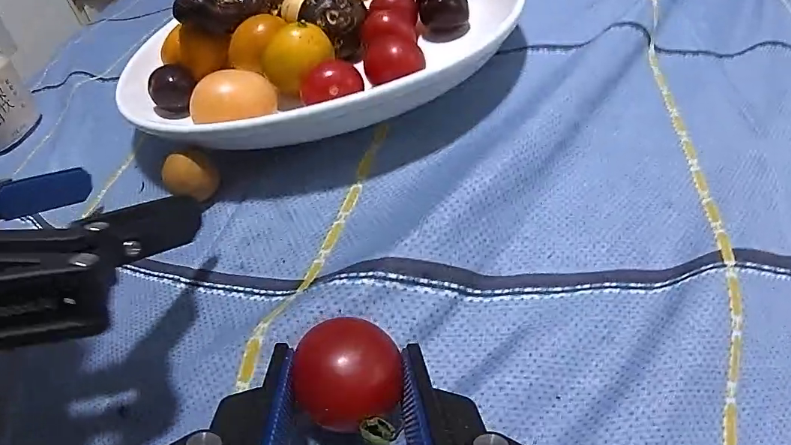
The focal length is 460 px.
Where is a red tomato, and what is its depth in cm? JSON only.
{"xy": [347, 368], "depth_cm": 10.8}
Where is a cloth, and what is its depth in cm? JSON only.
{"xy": [651, 239], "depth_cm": 13.8}
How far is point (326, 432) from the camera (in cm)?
12.4
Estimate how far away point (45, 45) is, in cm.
118.4
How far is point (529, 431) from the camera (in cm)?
11.0
